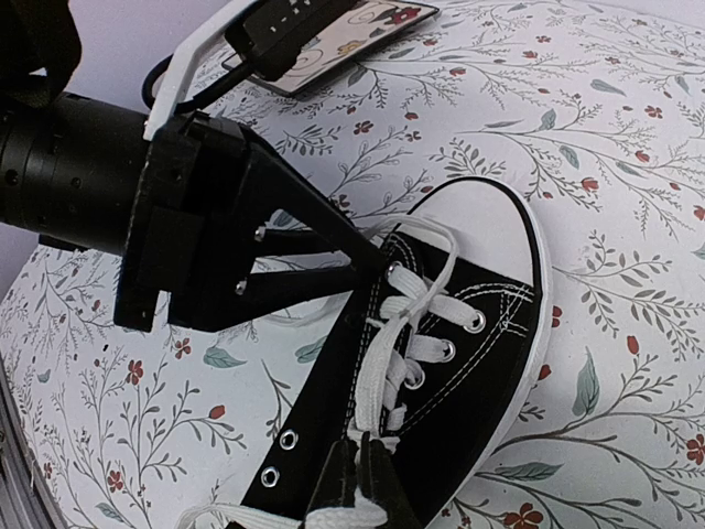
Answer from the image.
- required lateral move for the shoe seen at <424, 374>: Right.
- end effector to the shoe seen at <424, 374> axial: 4.4 centimetres.
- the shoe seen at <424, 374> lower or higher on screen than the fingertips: Higher.
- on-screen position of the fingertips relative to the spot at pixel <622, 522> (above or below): Above.
